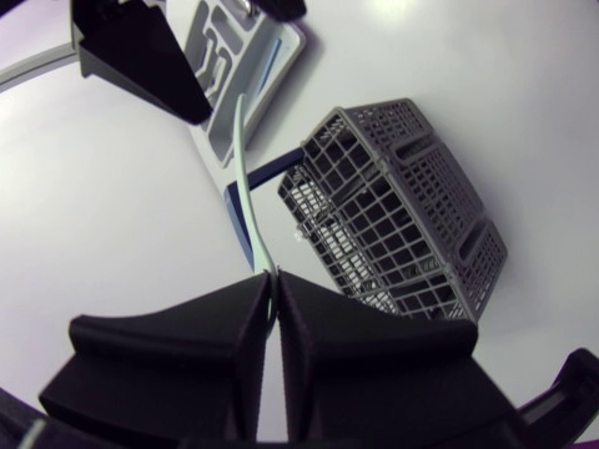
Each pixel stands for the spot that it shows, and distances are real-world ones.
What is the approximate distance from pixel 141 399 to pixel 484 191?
31.4 cm

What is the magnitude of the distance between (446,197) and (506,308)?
183mm

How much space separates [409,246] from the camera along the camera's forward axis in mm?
211

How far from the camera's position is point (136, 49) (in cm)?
9.9

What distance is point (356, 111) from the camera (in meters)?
0.22

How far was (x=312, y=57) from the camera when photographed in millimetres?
343

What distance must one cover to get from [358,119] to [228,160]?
0.40 metres

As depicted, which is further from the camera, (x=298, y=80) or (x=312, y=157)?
(x=298, y=80)

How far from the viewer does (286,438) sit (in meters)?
0.66

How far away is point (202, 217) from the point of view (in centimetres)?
79.9

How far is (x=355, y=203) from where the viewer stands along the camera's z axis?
24.3cm

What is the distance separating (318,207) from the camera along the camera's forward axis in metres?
0.28

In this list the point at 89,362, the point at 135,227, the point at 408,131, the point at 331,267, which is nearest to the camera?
the point at 89,362

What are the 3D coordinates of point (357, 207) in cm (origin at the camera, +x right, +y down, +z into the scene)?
(5.1, -1.4, 24.3)

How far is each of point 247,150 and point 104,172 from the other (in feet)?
1.61

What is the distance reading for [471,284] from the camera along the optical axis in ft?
0.67

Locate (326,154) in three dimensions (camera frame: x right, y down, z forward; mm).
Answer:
(24, -60, 237)

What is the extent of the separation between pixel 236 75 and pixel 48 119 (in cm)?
80.0

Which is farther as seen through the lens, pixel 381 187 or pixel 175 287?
pixel 175 287

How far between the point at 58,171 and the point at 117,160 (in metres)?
0.21

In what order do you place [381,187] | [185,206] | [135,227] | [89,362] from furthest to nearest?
[185,206]
[135,227]
[381,187]
[89,362]

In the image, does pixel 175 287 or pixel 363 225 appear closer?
pixel 363 225

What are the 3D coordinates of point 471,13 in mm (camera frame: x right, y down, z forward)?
(167, -188, 170)
